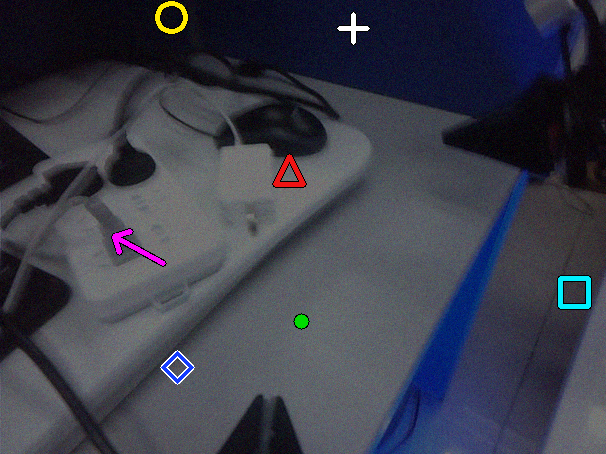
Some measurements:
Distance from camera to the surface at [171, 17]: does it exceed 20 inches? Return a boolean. true
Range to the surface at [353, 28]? 23.4 inches
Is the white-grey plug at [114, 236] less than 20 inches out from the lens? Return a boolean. true
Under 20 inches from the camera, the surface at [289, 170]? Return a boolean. true
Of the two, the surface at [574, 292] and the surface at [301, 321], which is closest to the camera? the surface at [301, 321]
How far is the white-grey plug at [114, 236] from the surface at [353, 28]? 18.3 inches
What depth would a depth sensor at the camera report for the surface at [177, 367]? 12.3 inches
